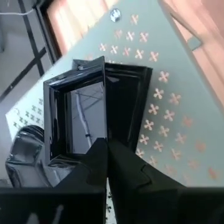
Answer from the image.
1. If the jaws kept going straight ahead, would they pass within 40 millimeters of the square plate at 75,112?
yes
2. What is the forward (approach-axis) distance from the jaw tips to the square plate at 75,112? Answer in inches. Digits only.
1.5
